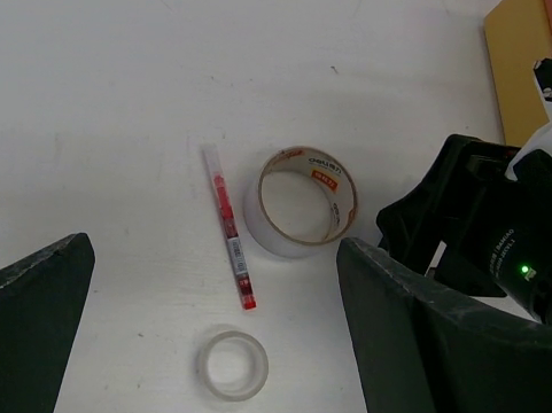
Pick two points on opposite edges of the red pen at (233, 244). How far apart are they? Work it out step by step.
True size ≈ 14.0 cm
Endpoints: (208, 146), (250, 308)
Apparent size = √((250 − 208)² + (308 − 146)²) = 167 px
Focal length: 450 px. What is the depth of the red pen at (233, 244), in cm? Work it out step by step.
Distance = focal length × true size ÷ apparent size = 450 × 14.0 ÷ 167 = 37.7 cm
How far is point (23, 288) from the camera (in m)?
0.102
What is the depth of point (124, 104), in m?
0.396
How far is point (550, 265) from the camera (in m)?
0.224
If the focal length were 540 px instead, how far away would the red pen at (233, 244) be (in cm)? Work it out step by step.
Distance = focal length × true size ÷ apparent size = 540 × 14.0 ÷ 167 = 45.3 cm
